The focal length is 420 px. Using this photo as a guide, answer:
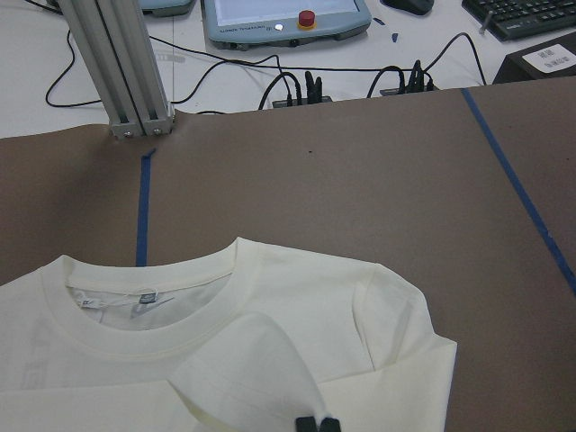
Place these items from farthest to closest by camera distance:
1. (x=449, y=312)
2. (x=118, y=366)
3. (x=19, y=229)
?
(x=19, y=229)
(x=449, y=312)
(x=118, y=366)

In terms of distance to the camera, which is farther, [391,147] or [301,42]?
[301,42]

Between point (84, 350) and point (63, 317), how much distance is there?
1.53 inches

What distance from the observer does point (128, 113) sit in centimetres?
45.6

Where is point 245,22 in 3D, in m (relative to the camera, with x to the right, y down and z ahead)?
(-0.077, -0.350, 0.748)

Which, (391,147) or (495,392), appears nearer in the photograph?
(495,392)

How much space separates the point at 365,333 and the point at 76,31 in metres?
0.371

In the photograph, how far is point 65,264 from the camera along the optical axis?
0.394m

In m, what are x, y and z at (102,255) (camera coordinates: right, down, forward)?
(-0.180, 0.035, 0.404)

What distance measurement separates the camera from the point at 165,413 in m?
0.325

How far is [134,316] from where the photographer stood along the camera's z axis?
14.51 inches

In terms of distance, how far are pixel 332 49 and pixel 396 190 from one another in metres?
0.422

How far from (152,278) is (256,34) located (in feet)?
1.706

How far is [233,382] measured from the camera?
240 millimetres

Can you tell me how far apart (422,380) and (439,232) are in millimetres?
149

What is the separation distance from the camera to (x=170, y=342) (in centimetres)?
35.7

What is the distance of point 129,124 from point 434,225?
34.5 centimetres

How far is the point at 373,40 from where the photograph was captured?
0.780 metres

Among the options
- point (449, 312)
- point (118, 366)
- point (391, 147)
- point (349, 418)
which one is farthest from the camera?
point (391, 147)

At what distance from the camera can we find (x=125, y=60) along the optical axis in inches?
15.99

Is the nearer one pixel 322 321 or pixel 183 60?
pixel 322 321

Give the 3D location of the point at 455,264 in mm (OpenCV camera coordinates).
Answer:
(160, 44, 400)

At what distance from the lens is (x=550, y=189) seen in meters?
0.451
